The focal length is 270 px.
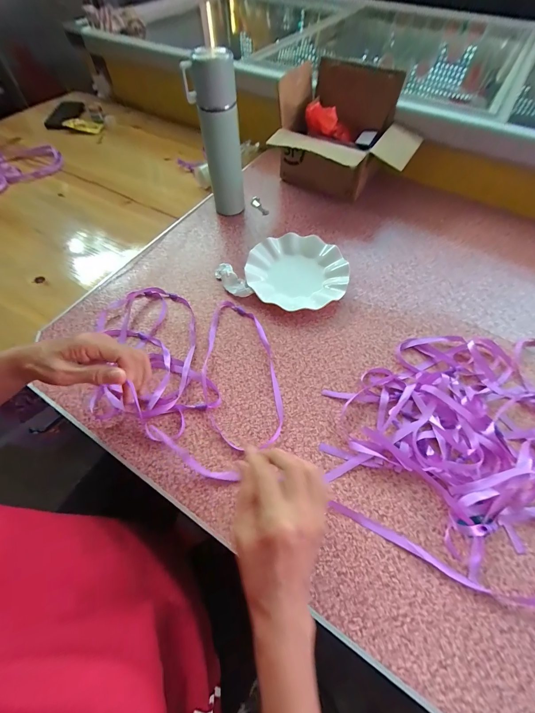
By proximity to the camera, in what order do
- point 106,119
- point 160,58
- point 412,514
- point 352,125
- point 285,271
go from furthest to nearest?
1. point 106,119
2. point 160,58
3. point 352,125
4. point 285,271
5. point 412,514

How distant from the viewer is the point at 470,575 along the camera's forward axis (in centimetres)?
29.1

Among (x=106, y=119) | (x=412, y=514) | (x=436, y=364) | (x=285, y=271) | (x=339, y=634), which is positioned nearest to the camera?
(x=339, y=634)

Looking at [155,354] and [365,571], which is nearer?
[365,571]

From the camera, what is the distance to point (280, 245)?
20.50 inches

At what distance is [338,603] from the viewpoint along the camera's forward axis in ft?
0.923

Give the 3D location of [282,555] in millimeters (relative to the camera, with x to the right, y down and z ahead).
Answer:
(12, 166, 225)

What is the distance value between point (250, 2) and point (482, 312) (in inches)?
60.75

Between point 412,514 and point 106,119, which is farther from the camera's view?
point 106,119

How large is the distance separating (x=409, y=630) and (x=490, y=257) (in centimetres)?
59.8

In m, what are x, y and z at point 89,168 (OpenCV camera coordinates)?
(-0.494, -0.521, 0.748)

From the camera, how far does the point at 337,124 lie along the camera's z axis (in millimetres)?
558

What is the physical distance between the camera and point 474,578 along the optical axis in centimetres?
29.1

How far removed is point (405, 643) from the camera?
0.875 feet

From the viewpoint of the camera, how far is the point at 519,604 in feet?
0.920

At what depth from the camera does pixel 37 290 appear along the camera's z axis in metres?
0.526

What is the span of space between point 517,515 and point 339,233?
0.522 m

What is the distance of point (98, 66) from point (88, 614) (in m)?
1.397

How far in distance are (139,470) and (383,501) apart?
30.7 cm

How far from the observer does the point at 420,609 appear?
0.918 ft

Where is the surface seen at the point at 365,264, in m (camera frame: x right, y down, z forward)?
(0.189, -0.177, 0.519)

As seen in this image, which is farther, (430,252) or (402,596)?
(430,252)

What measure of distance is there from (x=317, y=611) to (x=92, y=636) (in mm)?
207
